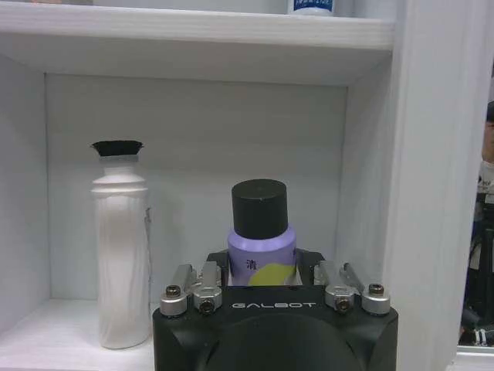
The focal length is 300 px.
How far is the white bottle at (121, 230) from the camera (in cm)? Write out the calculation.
True size ≈ 14.2 cm
Edges: (117, 140), (127, 347)
Size in pixels = √((127 − 117)² + (347 − 140)²) = 207 px
Distance = focal length × true size ÷ size in pixels = 300 × 14.2 ÷ 207 = 20.6 cm
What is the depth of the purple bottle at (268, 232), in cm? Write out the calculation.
True size ≈ 4.3 cm
Edges: (231, 232), (294, 232)
Size in pixels = 294 − 231 = 63 px
Distance = focal length × true size ÷ size in pixels = 300 × 4.3 ÷ 63 = 20.5 cm
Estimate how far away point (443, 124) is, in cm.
14.8
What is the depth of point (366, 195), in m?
0.205
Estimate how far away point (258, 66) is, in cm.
21.3
